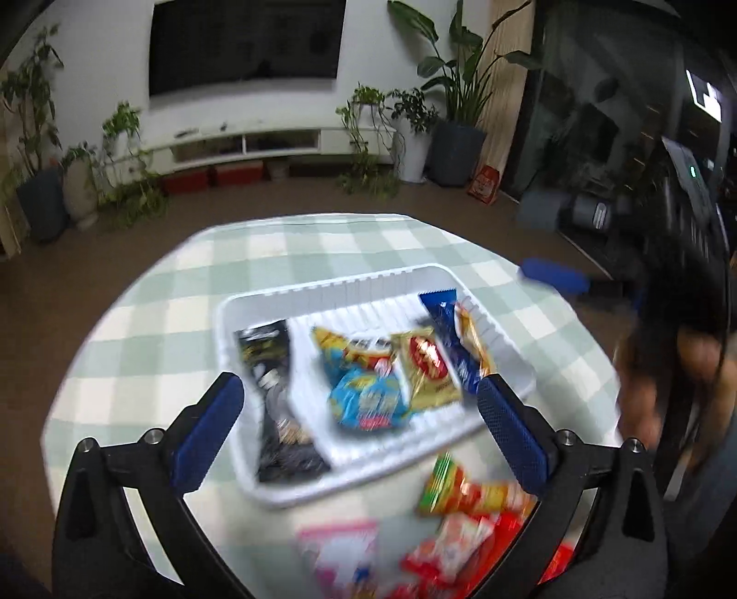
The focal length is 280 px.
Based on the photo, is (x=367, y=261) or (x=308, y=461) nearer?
(x=308, y=461)

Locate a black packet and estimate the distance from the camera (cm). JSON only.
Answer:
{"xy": [272, 392], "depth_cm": 18.6}

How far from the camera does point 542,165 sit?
2.118 meters

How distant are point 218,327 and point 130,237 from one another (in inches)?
61.98

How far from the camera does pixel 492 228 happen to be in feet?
5.605

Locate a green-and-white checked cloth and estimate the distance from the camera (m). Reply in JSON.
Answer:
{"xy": [152, 295], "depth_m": 0.287}

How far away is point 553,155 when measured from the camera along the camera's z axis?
6.559 ft

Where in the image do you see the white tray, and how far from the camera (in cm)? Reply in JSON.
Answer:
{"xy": [349, 284], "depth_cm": 30.5}

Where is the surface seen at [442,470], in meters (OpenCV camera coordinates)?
(0.056, 0.117, 0.159)

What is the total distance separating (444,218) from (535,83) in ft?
6.059

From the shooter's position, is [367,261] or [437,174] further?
[437,174]

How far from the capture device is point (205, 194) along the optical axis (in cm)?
162.6

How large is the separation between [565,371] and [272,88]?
7.129 feet

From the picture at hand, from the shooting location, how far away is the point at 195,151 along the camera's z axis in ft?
4.967

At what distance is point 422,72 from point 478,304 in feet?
5.666

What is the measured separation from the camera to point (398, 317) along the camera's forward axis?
0.311m

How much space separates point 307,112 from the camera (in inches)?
68.56

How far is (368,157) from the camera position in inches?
70.41

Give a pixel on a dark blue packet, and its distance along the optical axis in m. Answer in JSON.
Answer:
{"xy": [449, 343], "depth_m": 0.274}

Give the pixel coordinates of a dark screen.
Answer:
(246,44)

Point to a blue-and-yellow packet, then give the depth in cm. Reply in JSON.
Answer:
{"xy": [368, 398], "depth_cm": 18.7}

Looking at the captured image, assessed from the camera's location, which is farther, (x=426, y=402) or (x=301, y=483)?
(x=426, y=402)

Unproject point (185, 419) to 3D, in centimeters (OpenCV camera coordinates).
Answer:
(-5.4, 3.8, 7.0)
